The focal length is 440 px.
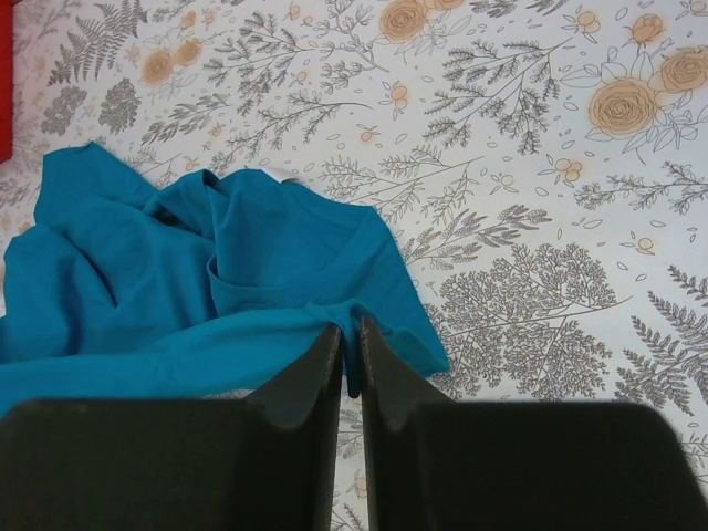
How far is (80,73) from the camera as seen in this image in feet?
1.607

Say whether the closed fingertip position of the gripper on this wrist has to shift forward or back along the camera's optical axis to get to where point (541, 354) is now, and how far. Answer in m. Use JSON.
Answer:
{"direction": "forward", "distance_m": 0.129}

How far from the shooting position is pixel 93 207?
0.413 m

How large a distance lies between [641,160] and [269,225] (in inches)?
10.44

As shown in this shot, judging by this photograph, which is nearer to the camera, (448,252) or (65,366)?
(448,252)

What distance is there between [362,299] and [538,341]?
0.122 metres

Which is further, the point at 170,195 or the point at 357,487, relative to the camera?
the point at 170,195

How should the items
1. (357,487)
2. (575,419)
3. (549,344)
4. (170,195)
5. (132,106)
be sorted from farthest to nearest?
(132,106), (170,195), (357,487), (549,344), (575,419)

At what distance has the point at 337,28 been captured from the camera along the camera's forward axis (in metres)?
0.372

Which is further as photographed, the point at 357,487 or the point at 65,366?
the point at 65,366

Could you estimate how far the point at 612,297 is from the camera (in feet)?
0.881

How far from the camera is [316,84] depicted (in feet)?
1.219

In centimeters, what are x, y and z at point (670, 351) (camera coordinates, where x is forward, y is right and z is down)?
(25.4, 18.7, 4.8)

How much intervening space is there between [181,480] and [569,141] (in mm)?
318

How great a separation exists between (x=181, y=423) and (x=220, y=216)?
0.329 m

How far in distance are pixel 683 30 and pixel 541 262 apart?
0.568 ft

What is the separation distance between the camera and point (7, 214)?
0.498 m

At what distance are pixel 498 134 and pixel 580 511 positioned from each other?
315 mm

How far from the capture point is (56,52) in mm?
511

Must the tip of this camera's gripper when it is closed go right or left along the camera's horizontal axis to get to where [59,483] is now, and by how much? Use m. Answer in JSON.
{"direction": "left", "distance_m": 0.019}

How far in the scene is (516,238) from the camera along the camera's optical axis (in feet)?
0.967

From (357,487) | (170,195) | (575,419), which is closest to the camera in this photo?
(575,419)

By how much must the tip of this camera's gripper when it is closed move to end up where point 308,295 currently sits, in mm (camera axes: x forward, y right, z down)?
(183, -34, 0)

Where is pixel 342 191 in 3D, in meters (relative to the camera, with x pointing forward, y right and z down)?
(0.347, -0.010, -0.063)

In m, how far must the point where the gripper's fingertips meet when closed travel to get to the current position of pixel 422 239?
0.181

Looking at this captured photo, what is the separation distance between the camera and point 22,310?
1.314 ft

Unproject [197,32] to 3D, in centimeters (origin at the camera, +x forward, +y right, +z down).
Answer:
(43.2, -15.8, -23.9)
